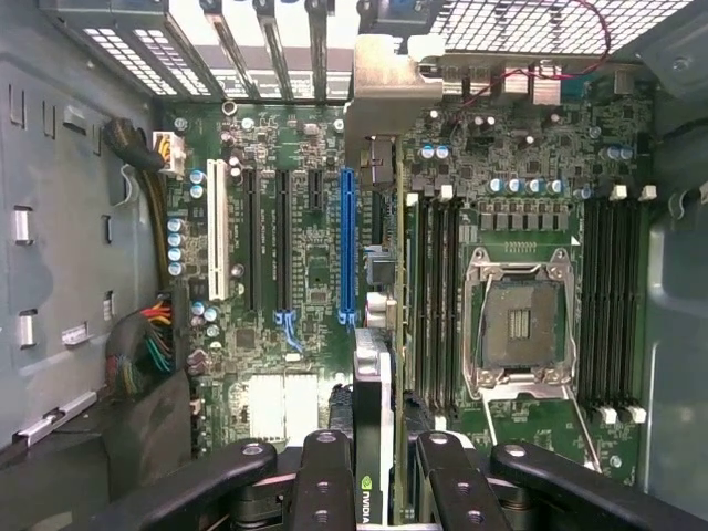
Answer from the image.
Query: camera to the green motherboard at pixel <311, 254> distance pls
Options: 138 millimetres | 283 millimetres
Result: 283 millimetres
Query: What's the straight distance from point <670, 445> over to point <656, 415>?
Result: 19 millimetres
Query: How far is it from the gpu at pixel <373, 387> over to the green motherboard at pixel <311, 254>?
Options: 73 millimetres | 161 millimetres
Result: 161 millimetres
